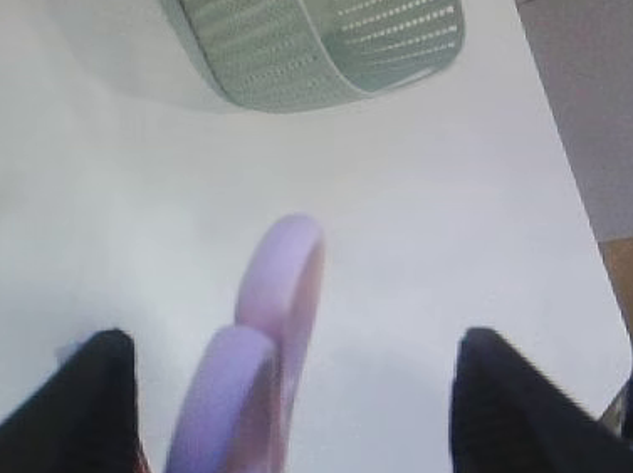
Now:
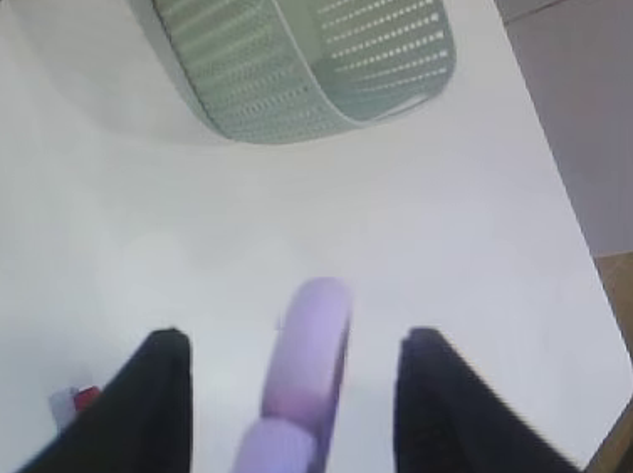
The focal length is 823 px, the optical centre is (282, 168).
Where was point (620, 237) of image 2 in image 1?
[625, 221]
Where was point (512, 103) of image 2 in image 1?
[521, 81]
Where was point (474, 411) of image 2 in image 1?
on the gripper
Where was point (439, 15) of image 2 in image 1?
out of view
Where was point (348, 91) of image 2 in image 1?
[357, 63]
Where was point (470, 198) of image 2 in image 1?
[475, 174]
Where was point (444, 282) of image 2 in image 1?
[446, 255]
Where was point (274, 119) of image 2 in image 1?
[283, 87]
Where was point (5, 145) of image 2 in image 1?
[20, 103]
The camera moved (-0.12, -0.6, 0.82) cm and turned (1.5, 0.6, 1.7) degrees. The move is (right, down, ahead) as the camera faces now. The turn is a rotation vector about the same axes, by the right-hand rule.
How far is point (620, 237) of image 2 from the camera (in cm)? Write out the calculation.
Same point in image 1: (625, 221)
Lens distortion: small
With the camera's turn undone = (625, 221) rotated by (-1.5, -0.6, -1.7) degrees = (617, 232)
Shift in y = 232 - 237 = -5 px, too small to triangulate
Estimated depth ≈ 132.0 cm
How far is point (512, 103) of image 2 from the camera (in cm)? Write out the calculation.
Same point in image 1: (521, 81)
Lens distortion: small
With the camera's turn undone = (521, 81) rotated by (-1.5, -0.6, -1.7) degrees = (509, 96)
Shift in y = 96 - 103 = -7 px, too small to triangulate
Estimated depth ≈ 73.9 cm
